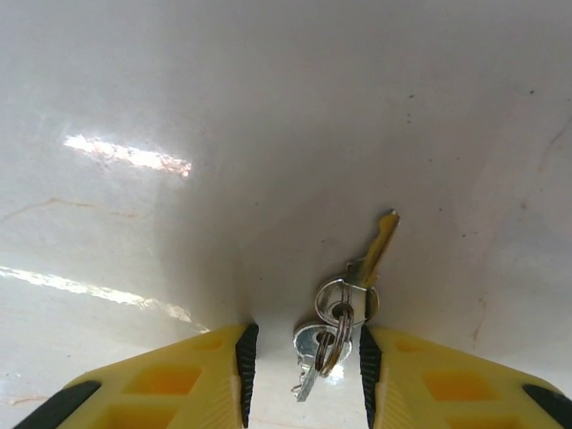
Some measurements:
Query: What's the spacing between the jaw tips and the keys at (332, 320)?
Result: roughly 0.5 in
